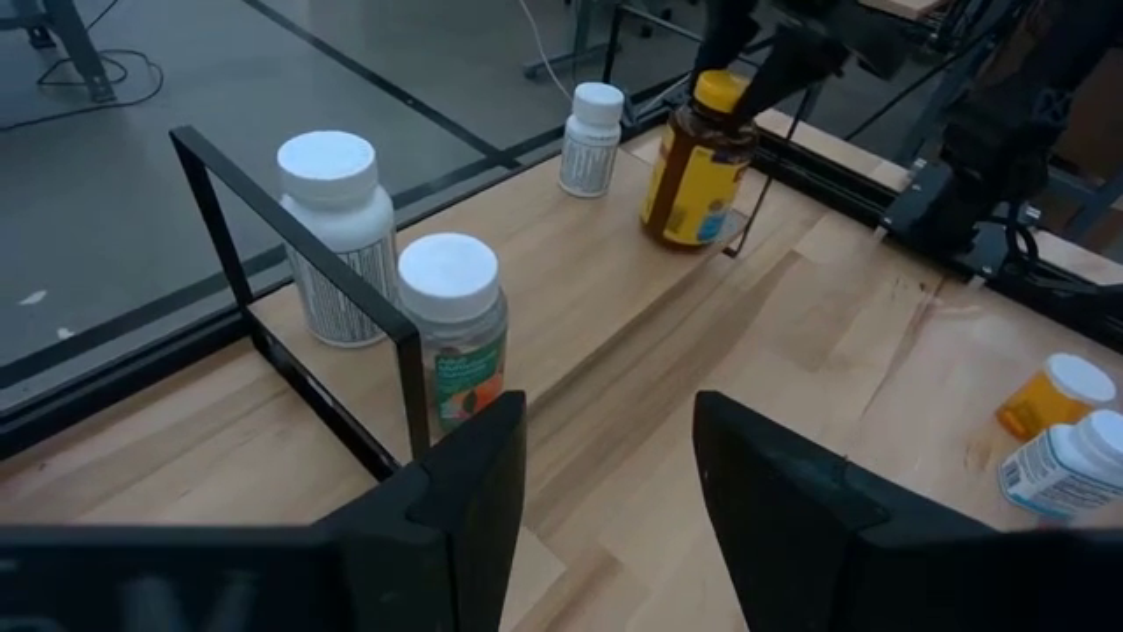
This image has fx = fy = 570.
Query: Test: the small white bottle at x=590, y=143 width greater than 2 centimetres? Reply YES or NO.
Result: YES
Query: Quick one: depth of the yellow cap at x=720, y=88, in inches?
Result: 16.4 inches
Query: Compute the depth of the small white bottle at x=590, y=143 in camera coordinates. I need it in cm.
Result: 50.3 centimetres
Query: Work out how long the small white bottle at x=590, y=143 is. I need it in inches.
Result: 4.0 inches
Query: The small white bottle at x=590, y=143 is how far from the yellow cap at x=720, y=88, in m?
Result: 0.127 metres
